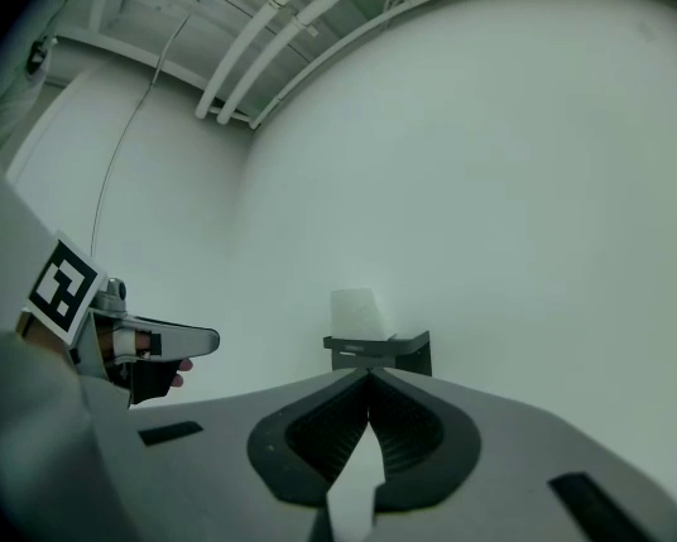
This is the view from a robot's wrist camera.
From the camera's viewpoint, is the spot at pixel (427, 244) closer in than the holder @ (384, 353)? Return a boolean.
False
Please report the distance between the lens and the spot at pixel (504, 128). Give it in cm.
23.8 centimeters.
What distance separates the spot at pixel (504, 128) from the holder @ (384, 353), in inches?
18.8 inches.
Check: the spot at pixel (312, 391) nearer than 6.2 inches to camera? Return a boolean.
True
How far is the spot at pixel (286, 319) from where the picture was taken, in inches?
23.4 inches.
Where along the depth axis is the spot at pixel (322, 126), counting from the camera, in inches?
26.2 inches.
